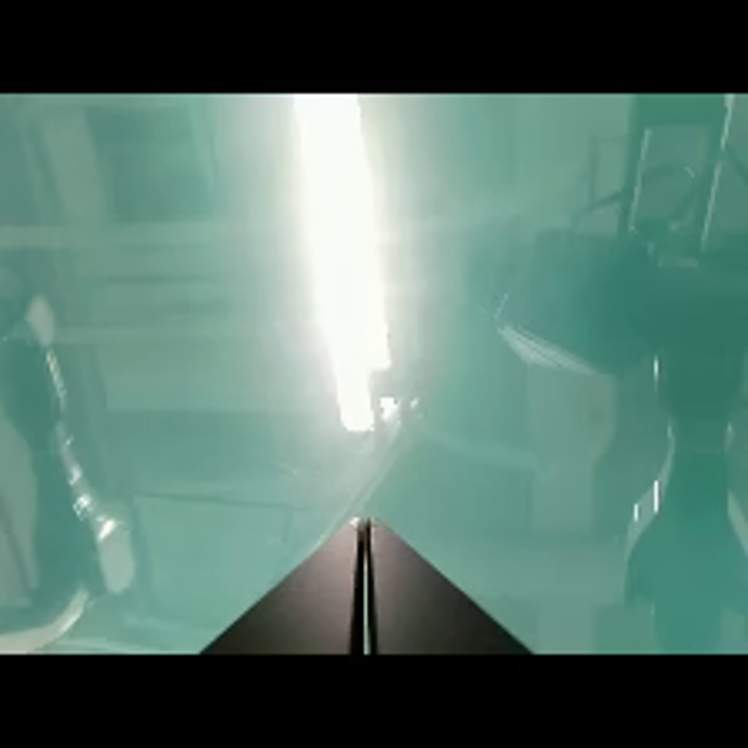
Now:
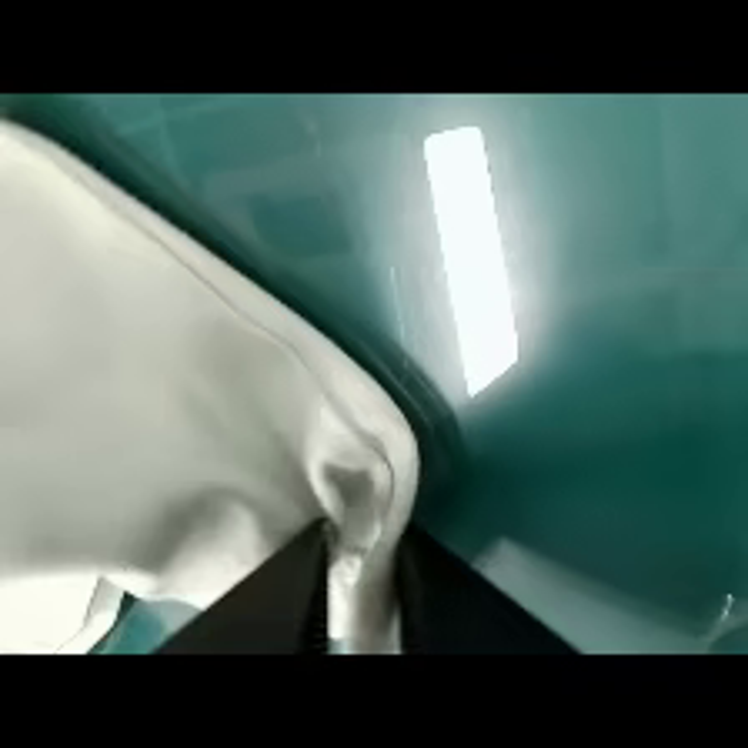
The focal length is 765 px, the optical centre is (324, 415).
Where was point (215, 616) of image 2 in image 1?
on the gripper
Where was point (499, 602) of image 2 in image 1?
on the gripper
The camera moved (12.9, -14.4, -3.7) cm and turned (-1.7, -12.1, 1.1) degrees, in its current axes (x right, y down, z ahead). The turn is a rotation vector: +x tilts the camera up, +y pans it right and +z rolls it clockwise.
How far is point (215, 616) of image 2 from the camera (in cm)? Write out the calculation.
In image 1: it moves with the camera, so can't triangulate
Estimated depth ≈ 14.0 cm
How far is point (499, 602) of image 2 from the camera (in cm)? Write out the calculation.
In image 1: it moves with the camera, so can't triangulate
Estimated depth ≈ 14.3 cm
